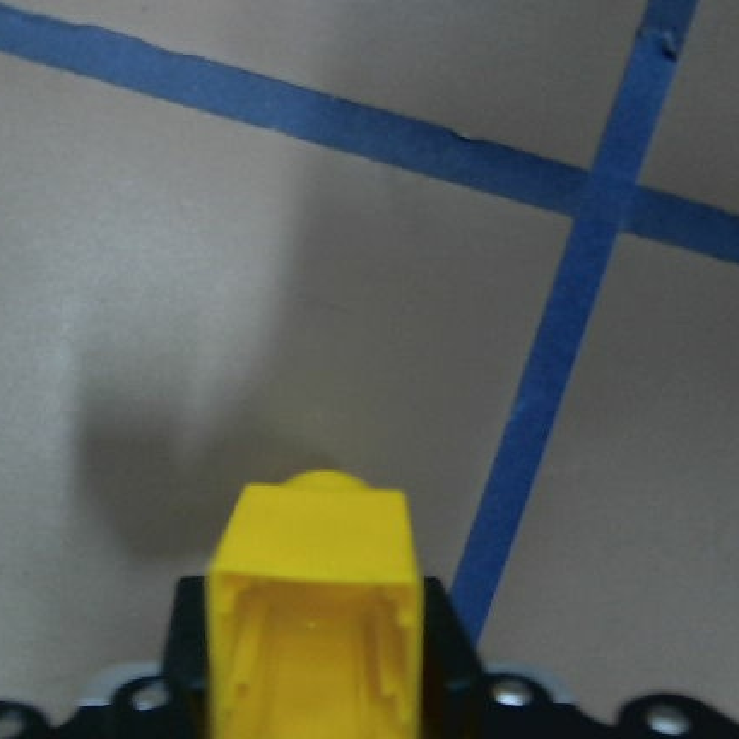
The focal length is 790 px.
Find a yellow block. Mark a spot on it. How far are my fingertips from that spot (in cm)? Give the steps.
Where the fingertips would meet: pixel (317, 616), depth ≈ 16.0 cm
Yellow block: pixel (313, 585), depth ≈ 12.7 cm
Ahead = object depth - fingertip depth = 12.7 - 16.0 = -3.3 cm
Right of the fingertips ≈ -0.3 cm
Down from the fingertips ≈ -1.7 cm
Total distance = √(ahead² + right² + down²) = √((-3.3)² + (-0.3)² + (-1.7)²) = 3.7 cm
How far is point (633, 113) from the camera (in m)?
0.165
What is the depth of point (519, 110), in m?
0.165
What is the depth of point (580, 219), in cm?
16.8
